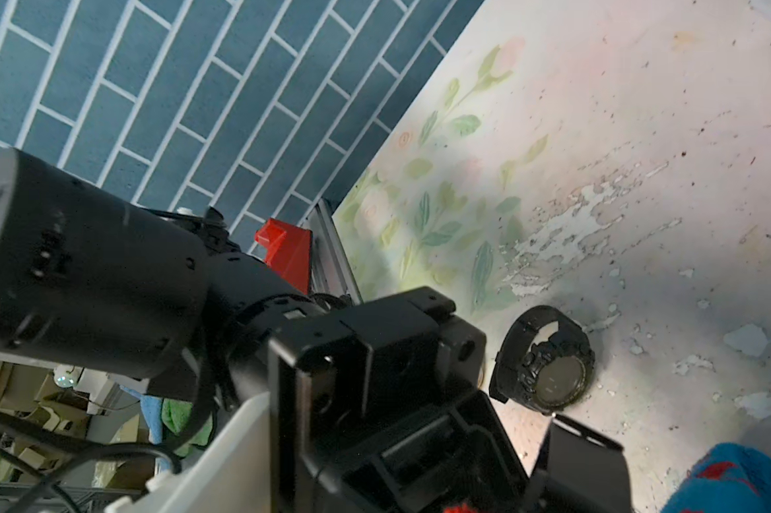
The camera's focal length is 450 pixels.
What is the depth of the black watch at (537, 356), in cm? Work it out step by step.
Actual size ≈ 6.6 cm
Opposite edges: (501, 347), (593, 372)
Apparent size = √((593 - 501)² + (372 - 347)²) = 95 px
Depth = focal length · actual size / apparent size = 450 · 6.6 / 95 = 31.3 cm
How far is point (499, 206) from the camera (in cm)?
42.9
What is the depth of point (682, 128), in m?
0.33
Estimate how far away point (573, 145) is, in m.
0.39
